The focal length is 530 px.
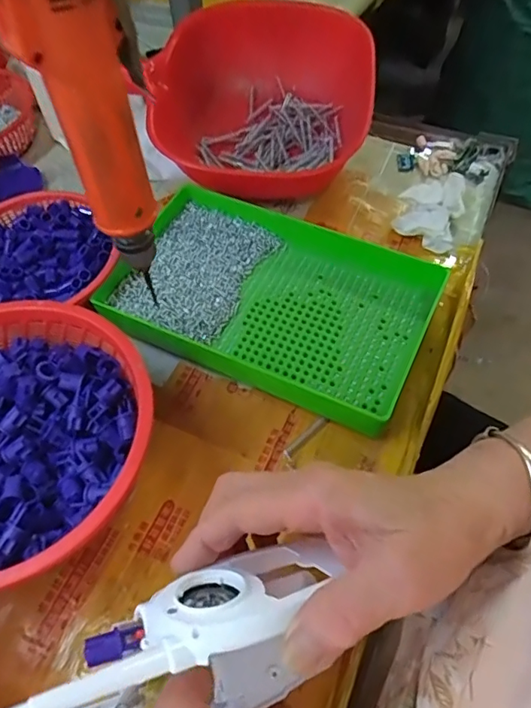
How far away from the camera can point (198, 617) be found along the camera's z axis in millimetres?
214

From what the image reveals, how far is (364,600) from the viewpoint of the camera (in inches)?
8.25

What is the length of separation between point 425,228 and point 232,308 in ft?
0.622

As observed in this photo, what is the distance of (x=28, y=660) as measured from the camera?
1.018ft

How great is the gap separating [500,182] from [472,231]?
2.69 inches

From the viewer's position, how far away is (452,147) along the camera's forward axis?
54.0 centimetres

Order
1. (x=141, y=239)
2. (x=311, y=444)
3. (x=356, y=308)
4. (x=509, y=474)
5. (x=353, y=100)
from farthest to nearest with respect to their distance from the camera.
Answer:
(x=353, y=100) > (x=356, y=308) > (x=311, y=444) > (x=141, y=239) > (x=509, y=474)

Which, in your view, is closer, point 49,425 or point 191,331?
point 49,425

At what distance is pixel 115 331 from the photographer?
344 mm

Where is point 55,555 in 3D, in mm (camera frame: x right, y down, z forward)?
(-109, 105, 276)

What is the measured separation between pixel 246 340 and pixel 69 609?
8.53 inches

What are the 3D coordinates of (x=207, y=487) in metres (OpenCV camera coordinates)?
(-0.040, 0.091, 0.362)

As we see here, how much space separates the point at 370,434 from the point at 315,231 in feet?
0.572

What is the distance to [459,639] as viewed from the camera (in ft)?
0.854

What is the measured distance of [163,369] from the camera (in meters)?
0.417

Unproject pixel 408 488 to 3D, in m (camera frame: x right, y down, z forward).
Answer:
(0.068, 0.064, 0.252)

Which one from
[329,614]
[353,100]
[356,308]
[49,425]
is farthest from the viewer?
[353,100]

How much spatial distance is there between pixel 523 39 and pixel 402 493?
127.0 centimetres

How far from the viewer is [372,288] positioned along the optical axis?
17.27 inches

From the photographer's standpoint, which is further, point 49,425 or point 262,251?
point 262,251

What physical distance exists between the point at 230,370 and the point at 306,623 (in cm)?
20.8

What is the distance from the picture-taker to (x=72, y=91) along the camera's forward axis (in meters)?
0.221

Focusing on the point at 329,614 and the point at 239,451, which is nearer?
the point at 329,614
